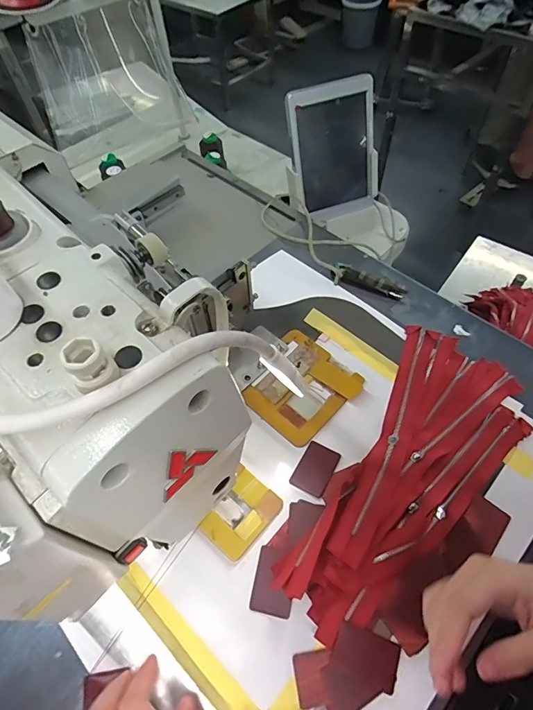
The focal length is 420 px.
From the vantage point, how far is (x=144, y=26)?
32.61 inches

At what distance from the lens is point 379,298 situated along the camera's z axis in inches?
21.71

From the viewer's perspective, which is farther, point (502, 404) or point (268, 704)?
point (502, 404)

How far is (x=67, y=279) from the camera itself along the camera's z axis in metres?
0.229

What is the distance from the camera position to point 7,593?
0.180 metres

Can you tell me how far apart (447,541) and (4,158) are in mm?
744

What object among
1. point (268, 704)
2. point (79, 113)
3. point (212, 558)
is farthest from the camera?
point (79, 113)

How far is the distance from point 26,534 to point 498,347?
0.508 m

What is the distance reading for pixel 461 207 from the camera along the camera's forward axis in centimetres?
198.6

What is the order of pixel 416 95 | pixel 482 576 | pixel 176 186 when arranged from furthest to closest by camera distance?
pixel 416 95, pixel 176 186, pixel 482 576

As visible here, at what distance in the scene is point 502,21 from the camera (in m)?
1.356

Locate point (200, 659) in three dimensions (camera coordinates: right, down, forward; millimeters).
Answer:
(-54, 250, 345)

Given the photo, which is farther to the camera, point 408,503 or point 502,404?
point 502,404

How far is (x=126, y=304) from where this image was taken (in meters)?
0.217

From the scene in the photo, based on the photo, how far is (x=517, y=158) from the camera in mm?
2152

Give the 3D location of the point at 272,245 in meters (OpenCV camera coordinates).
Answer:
(0.009, -0.163, 0.623)

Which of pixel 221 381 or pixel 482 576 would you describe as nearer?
pixel 221 381

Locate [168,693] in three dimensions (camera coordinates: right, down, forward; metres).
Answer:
(-0.077, 0.268, 0.332)

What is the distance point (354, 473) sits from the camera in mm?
420

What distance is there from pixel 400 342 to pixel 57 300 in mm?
402

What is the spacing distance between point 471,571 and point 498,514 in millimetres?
128

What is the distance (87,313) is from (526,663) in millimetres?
333

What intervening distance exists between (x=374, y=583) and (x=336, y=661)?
6.6cm
